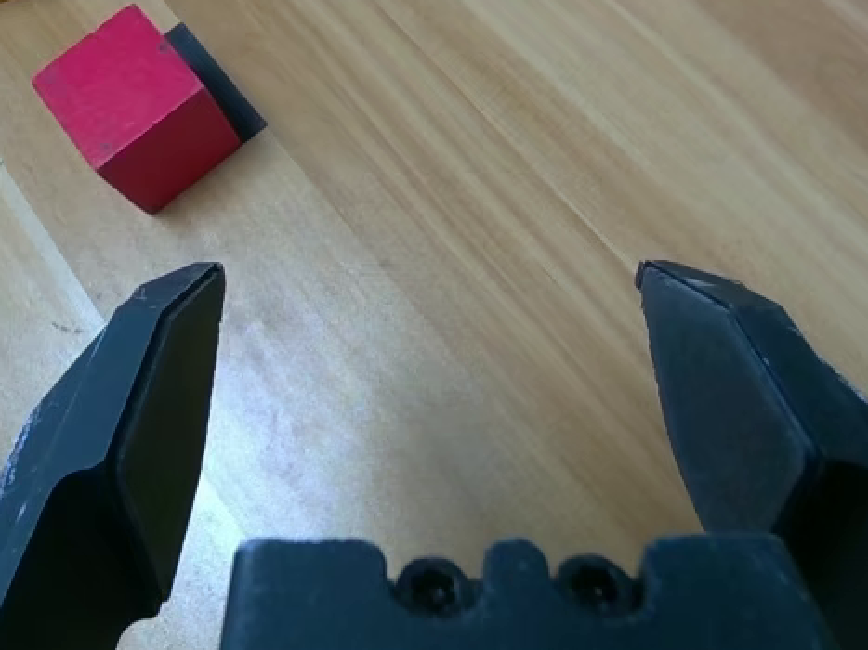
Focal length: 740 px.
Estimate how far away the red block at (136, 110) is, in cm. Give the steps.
Physical size ≈ 5.4 cm
Edges: (81, 40), (192, 182)
Apparent size = √((192 − 81)² + (182 − 40)²) = 180 px
Distance from the camera = focal length × physical size / apparent size = 740 × 5.4 / 180 = 22.2 cm
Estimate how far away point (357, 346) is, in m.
0.22
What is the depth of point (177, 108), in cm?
21.0
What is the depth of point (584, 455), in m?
0.21
